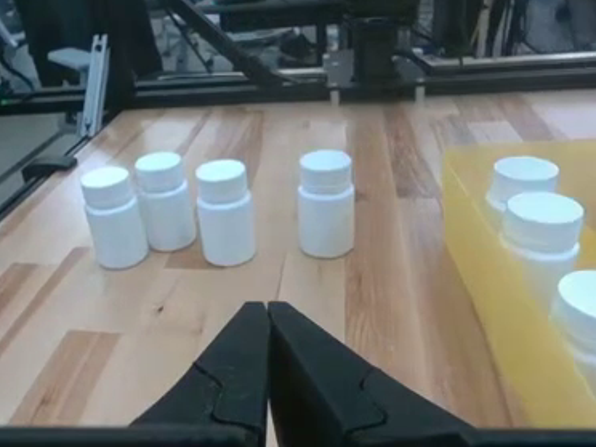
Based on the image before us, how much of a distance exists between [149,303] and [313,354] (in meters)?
0.288

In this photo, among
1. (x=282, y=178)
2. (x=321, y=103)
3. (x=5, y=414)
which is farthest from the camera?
(x=321, y=103)

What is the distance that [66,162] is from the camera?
0.570 m

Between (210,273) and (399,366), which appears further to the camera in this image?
(210,273)

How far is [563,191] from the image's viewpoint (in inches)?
15.50

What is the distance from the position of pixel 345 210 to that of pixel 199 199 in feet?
0.338

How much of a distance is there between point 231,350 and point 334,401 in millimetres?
20

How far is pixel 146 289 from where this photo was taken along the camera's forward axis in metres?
0.361

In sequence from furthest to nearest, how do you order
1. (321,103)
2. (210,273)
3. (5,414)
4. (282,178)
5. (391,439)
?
(321,103)
(282,178)
(210,273)
(5,414)
(391,439)

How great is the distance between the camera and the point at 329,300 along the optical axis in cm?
34.8

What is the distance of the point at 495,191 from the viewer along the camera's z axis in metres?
0.341

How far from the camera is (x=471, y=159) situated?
0.379m

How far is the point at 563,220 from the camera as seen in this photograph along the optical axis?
0.285m

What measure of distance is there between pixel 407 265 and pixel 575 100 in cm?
42.4

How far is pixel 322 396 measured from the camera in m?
0.068

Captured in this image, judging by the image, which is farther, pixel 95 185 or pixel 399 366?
pixel 95 185

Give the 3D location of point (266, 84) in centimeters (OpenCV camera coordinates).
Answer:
(-4.7, -19.5, 73.0)

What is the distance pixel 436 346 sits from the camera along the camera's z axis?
1.016 ft

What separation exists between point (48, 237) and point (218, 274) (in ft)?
0.552

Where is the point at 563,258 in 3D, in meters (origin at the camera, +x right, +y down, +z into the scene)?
(0.136, 0.019, 0.292)

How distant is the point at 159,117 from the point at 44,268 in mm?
361

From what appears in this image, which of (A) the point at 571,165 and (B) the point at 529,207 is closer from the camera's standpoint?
(B) the point at 529,207

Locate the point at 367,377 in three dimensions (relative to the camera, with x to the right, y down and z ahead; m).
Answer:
(0.009, 0.021, 0.073)
